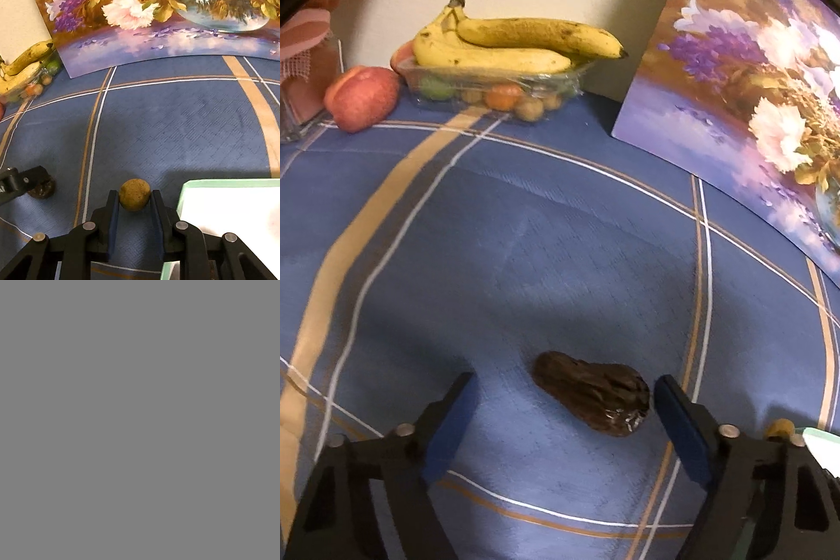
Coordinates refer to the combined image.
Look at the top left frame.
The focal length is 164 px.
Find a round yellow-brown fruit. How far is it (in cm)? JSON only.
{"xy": [134, 195], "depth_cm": 11.0}
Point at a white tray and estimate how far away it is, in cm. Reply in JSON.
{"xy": [240, 183], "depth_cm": 10.3}
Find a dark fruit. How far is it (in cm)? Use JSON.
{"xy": [44, 191], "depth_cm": 15.7}
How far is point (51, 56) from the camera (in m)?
0.28
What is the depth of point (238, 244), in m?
0.06
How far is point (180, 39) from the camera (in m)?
0.21
